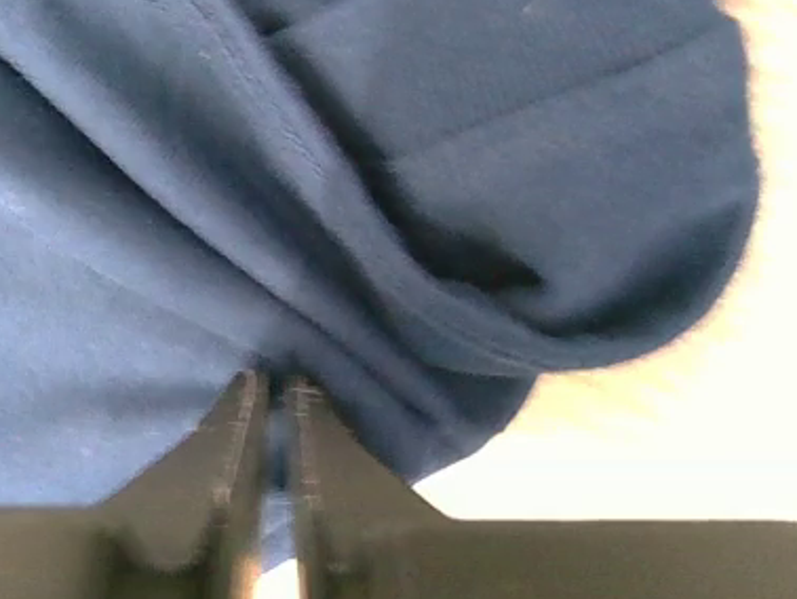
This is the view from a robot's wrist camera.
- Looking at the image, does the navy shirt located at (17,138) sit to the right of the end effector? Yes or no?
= no
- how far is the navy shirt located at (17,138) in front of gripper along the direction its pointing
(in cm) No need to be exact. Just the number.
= 2
